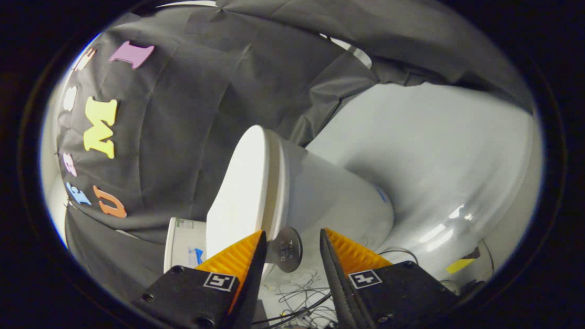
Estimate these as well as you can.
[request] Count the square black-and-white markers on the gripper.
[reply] Two markers
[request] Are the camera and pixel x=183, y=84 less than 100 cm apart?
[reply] yes
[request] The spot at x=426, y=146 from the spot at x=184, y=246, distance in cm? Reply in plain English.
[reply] Straight line: 82.3 cm.
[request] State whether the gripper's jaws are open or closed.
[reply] The gripper's jaws are open.
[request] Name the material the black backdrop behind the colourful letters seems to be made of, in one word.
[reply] Fabric
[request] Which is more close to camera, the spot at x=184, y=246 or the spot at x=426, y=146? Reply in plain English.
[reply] The closer one is the spot at x=426, y=146.
